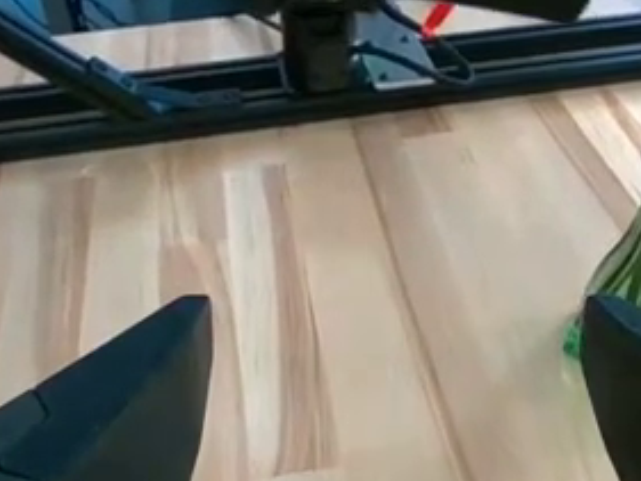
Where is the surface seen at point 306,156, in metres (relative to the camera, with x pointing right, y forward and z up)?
(-0.009, 0.529, 0.061)

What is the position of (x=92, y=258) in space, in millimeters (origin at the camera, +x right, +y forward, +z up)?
(-141, 464, -11)

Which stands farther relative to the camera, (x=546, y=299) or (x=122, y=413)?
(x=546, y=299)

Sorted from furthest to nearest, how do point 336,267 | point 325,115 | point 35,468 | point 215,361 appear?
point 325,115, point 336,267, point 215,361, point 35,468

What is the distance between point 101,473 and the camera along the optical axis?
6.9 centimetres

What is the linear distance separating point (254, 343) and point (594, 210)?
0.234m

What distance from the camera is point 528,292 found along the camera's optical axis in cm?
42.4

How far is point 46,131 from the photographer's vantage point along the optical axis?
0.538 metres

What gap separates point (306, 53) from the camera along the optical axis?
0.528 metres

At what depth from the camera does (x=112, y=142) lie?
1.785 ft

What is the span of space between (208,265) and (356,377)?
0.122 m

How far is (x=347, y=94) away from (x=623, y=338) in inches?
18.69

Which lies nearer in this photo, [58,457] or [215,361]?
[58,457]

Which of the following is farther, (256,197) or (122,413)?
(256,197)

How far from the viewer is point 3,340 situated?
16.54 inches

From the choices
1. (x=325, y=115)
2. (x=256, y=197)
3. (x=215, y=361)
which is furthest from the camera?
(x=325, y=115)

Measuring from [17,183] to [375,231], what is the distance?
256 mm

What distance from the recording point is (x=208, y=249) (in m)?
0.464

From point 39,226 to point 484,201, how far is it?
29.1 cm

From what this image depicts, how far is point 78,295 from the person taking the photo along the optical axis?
1.450 ft

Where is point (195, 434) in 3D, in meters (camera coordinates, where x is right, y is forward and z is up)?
(-0.016, 0.098, -0.025)

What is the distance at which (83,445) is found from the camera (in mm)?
66

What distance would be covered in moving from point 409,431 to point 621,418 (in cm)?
27.8
